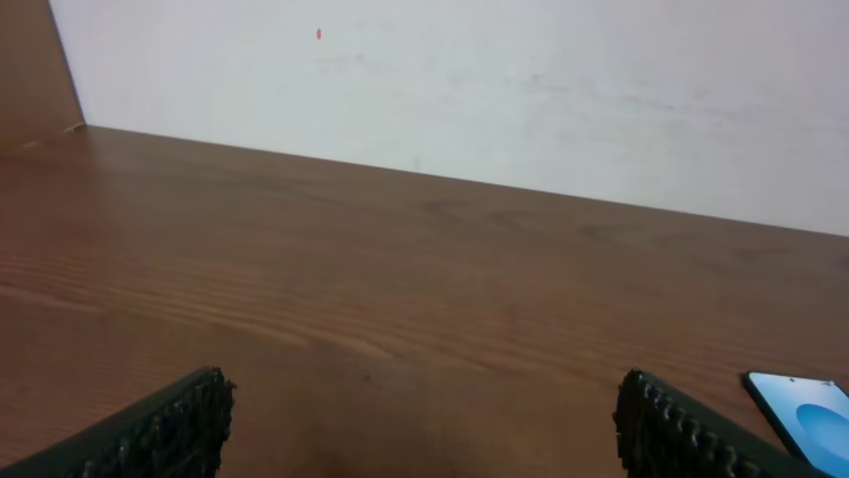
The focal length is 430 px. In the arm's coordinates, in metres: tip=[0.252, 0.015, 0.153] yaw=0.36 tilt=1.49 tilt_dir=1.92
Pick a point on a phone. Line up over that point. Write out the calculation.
Phone: at (803, 404)
Spot straight below the gripper: below the picture
Offset right in the picture ≈ 0.301 m
Offset up in the picture ≈ 0.147 m
Picture right, in the arm's axes = (cos(yaw), sin(yaw)) = (cos(0.36), sin(0.36)) = (0.936, 0.352)
Picture up, in the arm's axes = (-sin(yaw), cos(yaw)) = (-0.352, 0.936)
Move = offset right × picture right + offset up × picture up = 0.301 × (0.936, 0.352) + 0.147 × (-0.352, 0.936) = (0.230, 0.244) m
Target = tip + move = (0.252, 0.015) + (0.230, 0.244) = (0.482, 0.259) m
Distance to move = √(0.230² + 0.244²) = 0.335 m
Lined up already (within 0.02 m)? 0.335 ≥ 0.02, so no
